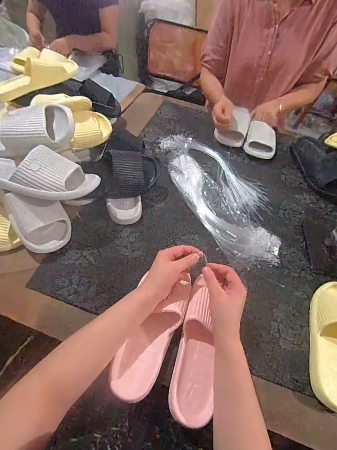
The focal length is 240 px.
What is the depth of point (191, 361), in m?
0.408
